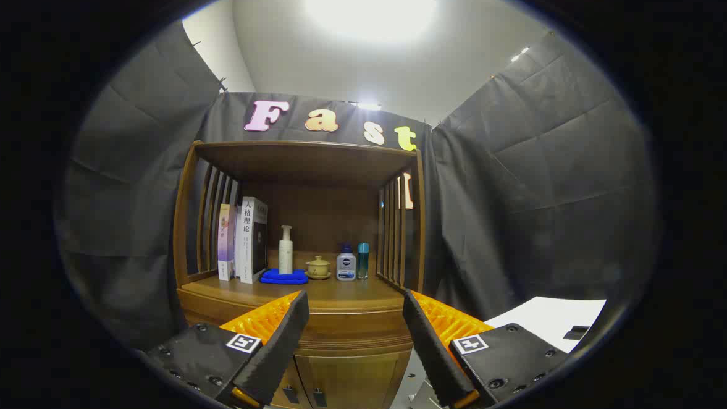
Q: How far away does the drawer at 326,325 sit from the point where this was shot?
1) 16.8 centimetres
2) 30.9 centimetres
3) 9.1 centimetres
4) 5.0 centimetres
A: 2
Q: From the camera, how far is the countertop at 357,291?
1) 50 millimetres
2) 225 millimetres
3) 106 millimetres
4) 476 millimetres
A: 4
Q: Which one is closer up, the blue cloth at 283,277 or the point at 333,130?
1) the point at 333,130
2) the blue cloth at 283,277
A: 2
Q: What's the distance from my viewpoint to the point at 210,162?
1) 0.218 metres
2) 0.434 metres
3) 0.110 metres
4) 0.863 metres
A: 2
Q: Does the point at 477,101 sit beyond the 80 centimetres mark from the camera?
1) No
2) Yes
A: 2
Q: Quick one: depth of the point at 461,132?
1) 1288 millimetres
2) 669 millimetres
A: 1
